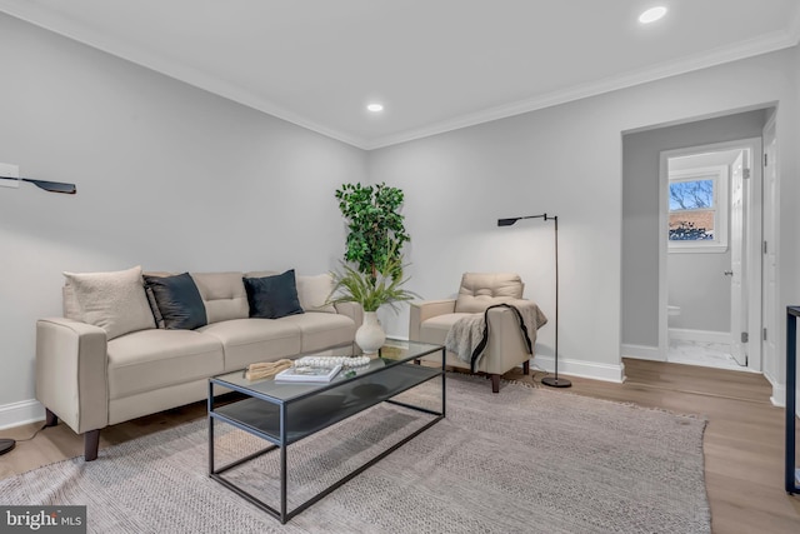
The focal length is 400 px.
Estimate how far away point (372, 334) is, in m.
2.410
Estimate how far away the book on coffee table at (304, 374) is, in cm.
186.9
